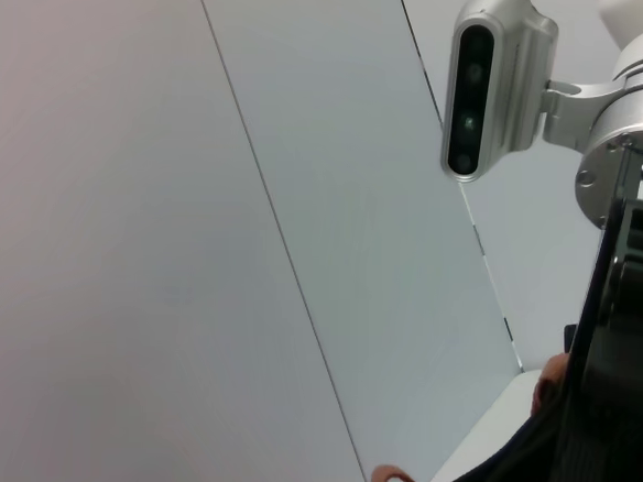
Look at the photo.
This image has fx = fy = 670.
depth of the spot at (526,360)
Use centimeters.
~97.1 centimeters
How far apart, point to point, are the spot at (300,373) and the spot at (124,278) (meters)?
~0.205 meters
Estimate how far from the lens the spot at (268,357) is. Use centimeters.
~59.2 centimeters
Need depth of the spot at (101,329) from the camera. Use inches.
~18.4 inches
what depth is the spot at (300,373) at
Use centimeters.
~62.1 centimeters
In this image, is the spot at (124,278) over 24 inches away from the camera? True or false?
false
